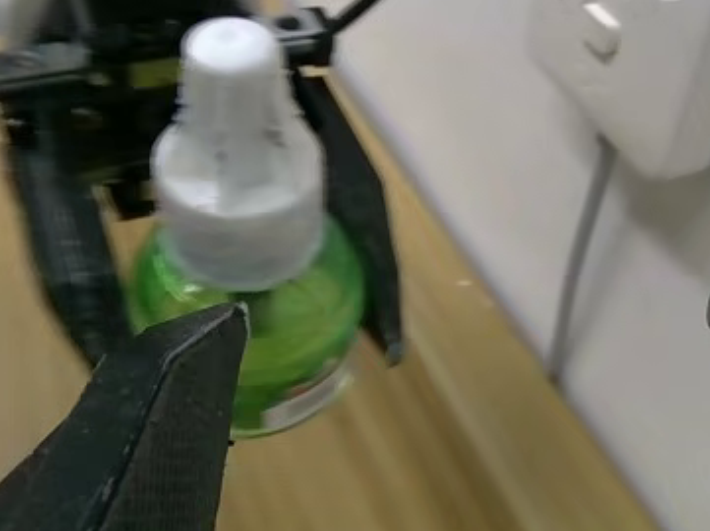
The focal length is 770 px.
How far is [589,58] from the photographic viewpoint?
0.257 meters

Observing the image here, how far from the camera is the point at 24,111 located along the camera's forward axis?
0.170m

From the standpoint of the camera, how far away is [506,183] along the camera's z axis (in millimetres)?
401

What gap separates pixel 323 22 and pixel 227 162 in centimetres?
7.7

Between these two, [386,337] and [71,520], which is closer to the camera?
[71,520]

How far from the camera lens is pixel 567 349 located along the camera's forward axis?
0.390m

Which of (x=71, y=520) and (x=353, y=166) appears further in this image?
(x=353, y=166)

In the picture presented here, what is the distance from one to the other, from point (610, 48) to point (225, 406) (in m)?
0.197

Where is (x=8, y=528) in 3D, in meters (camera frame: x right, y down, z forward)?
(-0.027, 0.021, 0.063)

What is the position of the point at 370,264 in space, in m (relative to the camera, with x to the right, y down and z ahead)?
(0.004, 0.000, 0.162)

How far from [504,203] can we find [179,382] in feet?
1.130

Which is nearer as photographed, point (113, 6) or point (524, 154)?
point (113, 6)

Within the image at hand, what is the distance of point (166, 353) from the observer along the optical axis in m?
0.084

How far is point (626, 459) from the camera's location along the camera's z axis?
0.360 m

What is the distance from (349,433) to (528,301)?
0.123 meters

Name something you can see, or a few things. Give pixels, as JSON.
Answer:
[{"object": "bottle", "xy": [244, 292]}]

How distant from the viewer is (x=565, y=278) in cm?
37.3

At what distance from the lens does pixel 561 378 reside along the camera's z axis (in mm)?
395
